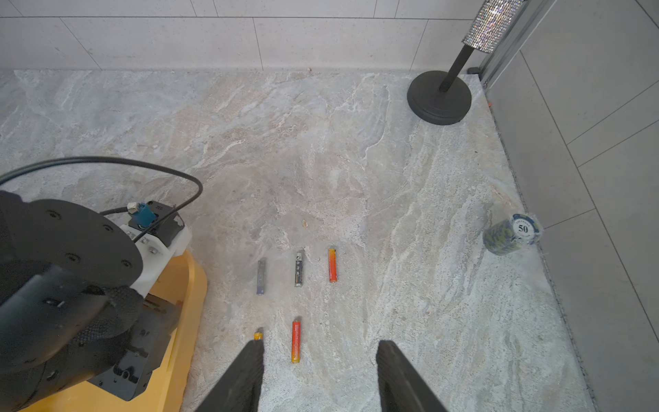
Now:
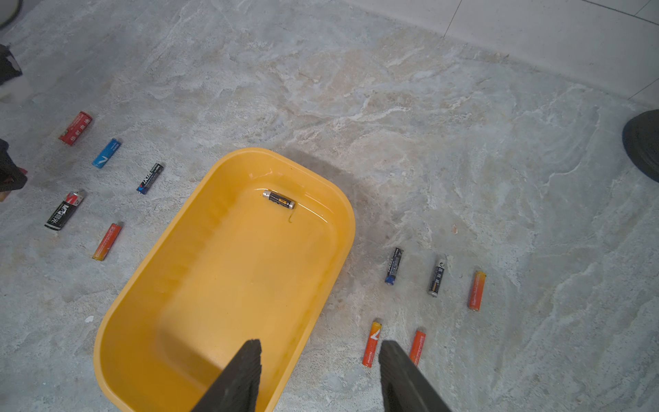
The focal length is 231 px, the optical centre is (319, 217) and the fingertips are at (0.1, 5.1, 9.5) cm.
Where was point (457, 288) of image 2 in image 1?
[318, 271]
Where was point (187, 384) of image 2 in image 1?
out of view
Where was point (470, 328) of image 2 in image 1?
[336, 298]
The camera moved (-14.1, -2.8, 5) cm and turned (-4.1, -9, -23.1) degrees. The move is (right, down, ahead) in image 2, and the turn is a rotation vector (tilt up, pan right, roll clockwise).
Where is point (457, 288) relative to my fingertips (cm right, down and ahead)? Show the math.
In image 1: (318, 271)
Lens distortion: small
Corrected for the turn = (318, 271) rotated by (4.1, 9, 23.1) degrees = (336, 257)
Parallax in x = 336 - 457 = -121 px
Pixels from centre = 336 - 319 = 17 px
Depth = (focal length · move right - pixels from centre · move ahead) / parallax = (231 · (-14.1) - 17 · 5) / (-121) = (-3257.1 - 85) / (-121) = -3342.1 / (-121) = 27.6 cm
Right of the camera ≈ 16.4 cm
Down from the camera ≈ 8.0 cm
Offset = (right, down, depth) - fingertips = (16.4, 8.0, 27.6) - (0.1, 5.1, 9.5) = (16.3, 2.9, 18.1) cm
Would the fingertips close on that exact spot? no
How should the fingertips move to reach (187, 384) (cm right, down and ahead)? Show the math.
In image 1: out of view, so can't triangulate
Depth ≈ 24.3 cm
Right of the camera ≈ -13.9 cm
Down from the camera ≈ 16.3 cm
Offset = (right, down, depth) - fingertips = (-13.9, 16.3, 24.3) - (0.1, 5.1, 9.5) = (-14.0, 11.2, 14.8) cm
Would the fingertips close on that exact spot? no
